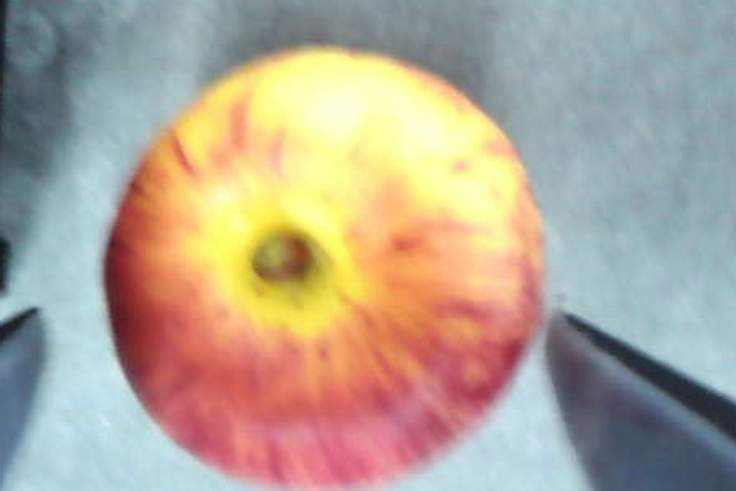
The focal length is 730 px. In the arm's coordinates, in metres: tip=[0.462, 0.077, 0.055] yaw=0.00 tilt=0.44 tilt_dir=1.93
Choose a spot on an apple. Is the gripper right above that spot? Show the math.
Apple: pixel (323, 265)
Where the gripper would land: (302, 327)
Error right in the picture ≈ 0.008 m
Error up in the picture ≈ 0.013 m
Picture right, in the arm's axes = (cos(yaw), sin(yaw)) = (cos(0.00), sin(0.00)) = (1.000, 0.000)
Picture up, in the arm's axes = (-sin(yaw), cos(yaw)) = (0.000, 1.000)
Move = error right * picture right + error up * picture up = 0.008 * (1.000, 0.000) + 0.013 * (0.000, 1.000) = (0.008, 0.013) m
Goal = tip + move = (0.462, 0.077) + (0.008, 0.013) = (0.470, 0.090) m
Length of the move = sqrt(0.008^2 + 0.013^2) = 0.015 m
Lined up (within 0.02 m)? 0.015 < 0.02, so yes
